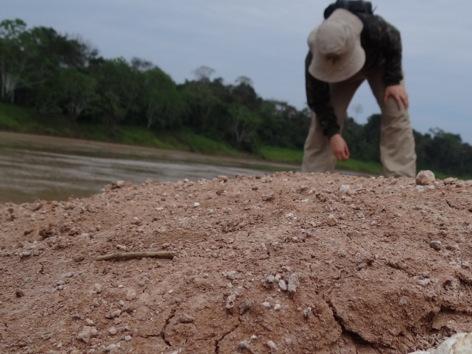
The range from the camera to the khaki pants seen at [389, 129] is 256.7 cm.
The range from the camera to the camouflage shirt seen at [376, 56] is 249.2 cm.
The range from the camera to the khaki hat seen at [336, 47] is 229.5 cm.
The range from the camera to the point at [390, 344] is 128.1 cm.
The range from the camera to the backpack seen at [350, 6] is 245.0 cm.
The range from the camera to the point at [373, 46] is 244.9 cm.
